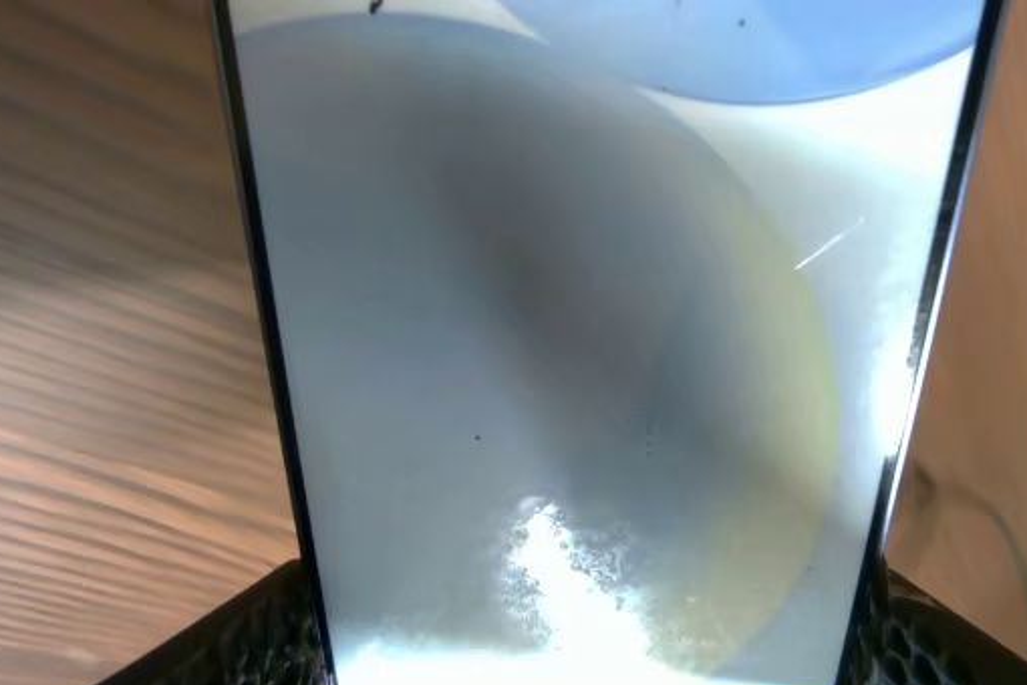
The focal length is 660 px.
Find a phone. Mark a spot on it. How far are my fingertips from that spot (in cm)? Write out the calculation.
Where the fingertips would meet: pixel (593, 595), depth ≈ 9.5 cm
Phone: pixel (605, 202), depth ≈ 7.1 cm
Ahead = object depth - fingertip depth = 7.1 - 9.5 = -2.4 cm
Right of the fingertips ≈ 0.2 cm
Down from the fingertips ≈ -5.1 cm
Distance = √(ahead² + right² + down²) = √((-2.4)² + 0.2² + (-5.1)²) = 5.6 cm
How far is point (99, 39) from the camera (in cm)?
12.5
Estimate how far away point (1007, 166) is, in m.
0.30
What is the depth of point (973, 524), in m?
0.61
